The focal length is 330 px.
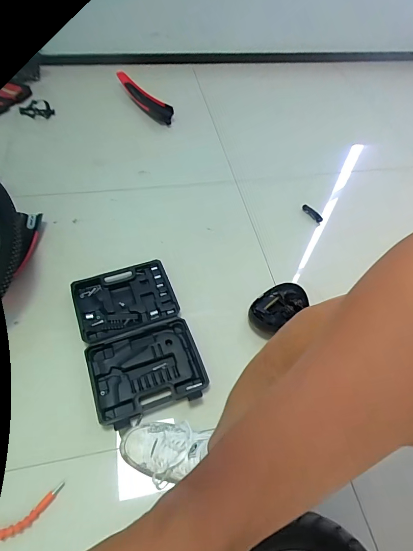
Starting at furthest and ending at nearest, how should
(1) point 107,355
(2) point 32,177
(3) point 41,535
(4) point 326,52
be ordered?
(4) point 326,52 → (2) point 32,177 → (1) point 107,355 → (3) point 41,535

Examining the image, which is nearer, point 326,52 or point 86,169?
point 86,169

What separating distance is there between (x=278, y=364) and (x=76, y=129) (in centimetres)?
144.5

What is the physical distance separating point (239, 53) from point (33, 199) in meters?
1.36

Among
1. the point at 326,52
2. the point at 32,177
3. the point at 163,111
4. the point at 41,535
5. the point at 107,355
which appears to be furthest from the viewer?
the point at 326,52

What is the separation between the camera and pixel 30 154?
4.795 feet

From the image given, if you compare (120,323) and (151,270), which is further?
(151,270)

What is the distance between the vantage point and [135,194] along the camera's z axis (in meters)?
1.14

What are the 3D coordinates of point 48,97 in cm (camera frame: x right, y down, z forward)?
(-62.1, -70.1, 130.6)

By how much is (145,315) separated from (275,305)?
337mm

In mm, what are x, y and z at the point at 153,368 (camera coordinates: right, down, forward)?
(-123, 216, 771)

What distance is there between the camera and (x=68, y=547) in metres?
0.62

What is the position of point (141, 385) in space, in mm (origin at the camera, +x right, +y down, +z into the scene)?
(-145, 245, 740)

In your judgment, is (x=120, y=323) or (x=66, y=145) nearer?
(x=120, y=323)

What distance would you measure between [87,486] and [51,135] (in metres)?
1.32

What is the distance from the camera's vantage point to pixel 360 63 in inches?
78.83

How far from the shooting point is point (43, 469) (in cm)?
64.5

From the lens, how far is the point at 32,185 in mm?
1591

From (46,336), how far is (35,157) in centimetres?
101.7

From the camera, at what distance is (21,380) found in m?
0.74

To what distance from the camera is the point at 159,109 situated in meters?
1.36

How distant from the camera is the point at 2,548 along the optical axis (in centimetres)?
57.0

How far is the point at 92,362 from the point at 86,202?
0.53 metres
